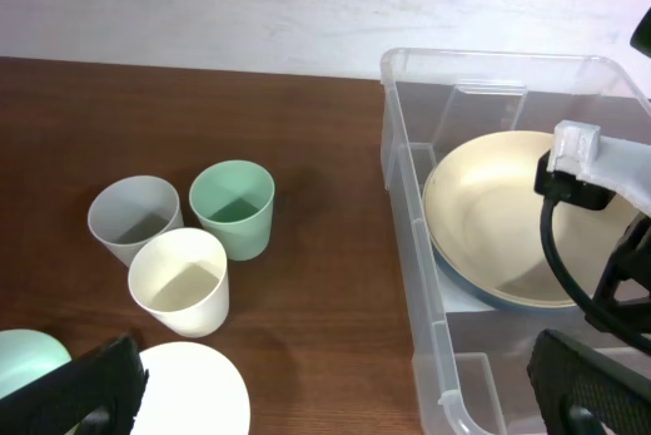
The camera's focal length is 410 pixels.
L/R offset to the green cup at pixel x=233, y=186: 0.109 m to the left
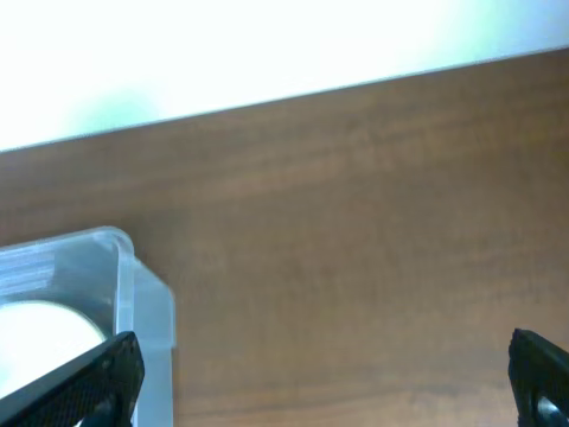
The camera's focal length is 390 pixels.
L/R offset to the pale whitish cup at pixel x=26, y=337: 0.302 m to the left
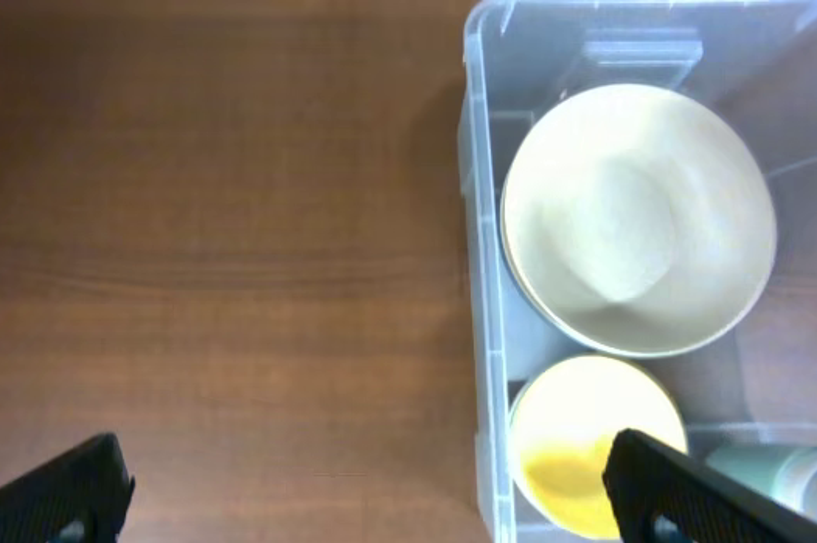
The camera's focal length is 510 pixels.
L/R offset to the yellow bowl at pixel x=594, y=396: 0.169 m to the right
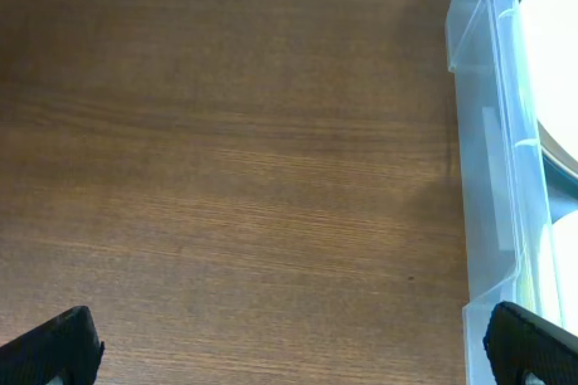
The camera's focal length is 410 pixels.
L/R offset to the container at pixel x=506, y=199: 0.106 m to the right
